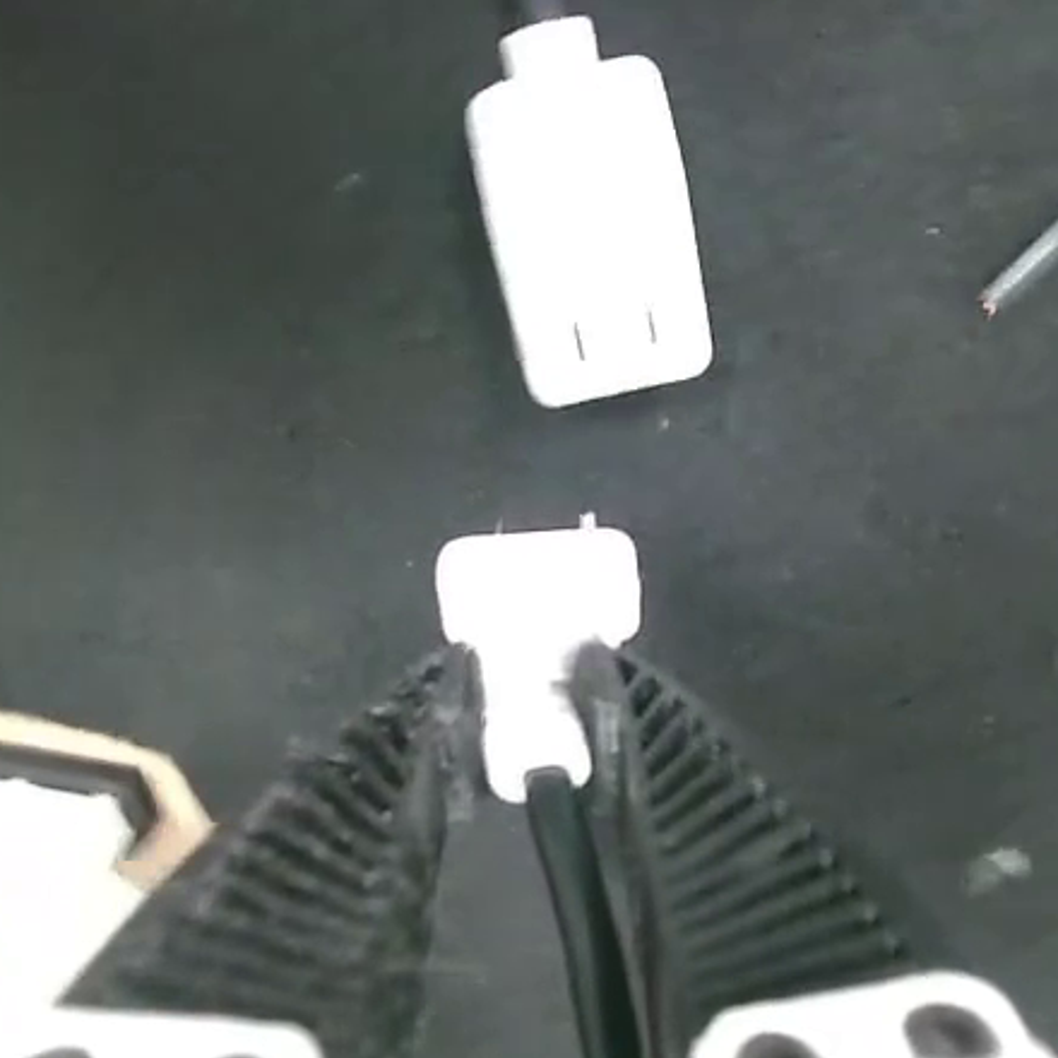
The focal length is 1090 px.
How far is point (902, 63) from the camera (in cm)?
18.1
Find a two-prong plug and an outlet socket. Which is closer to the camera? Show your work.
Two-prong plug: at (539, 597), depth ~ 14.0 cm
Outlet socket: at (590, 246), depth ~ 16.8 cm
Compare the depths: 14.0 < 16.8
Closer: two-prong plug
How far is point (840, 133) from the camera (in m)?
0.184
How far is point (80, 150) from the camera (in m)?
0.173
